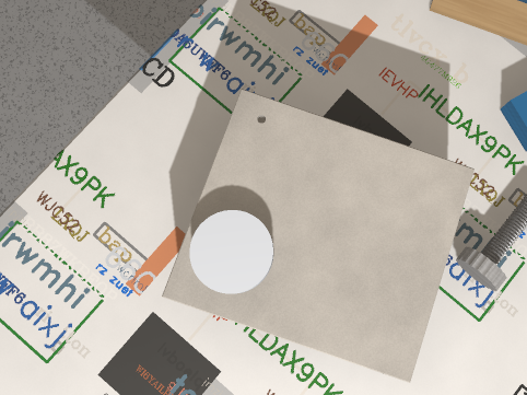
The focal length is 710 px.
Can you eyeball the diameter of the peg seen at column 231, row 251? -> 0.040 m
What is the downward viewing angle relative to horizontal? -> 82°
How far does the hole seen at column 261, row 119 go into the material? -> 0.003 m
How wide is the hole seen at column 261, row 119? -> 0.004 m
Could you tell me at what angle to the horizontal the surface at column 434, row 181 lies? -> 0°
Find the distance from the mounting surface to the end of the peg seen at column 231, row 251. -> 0.012 m
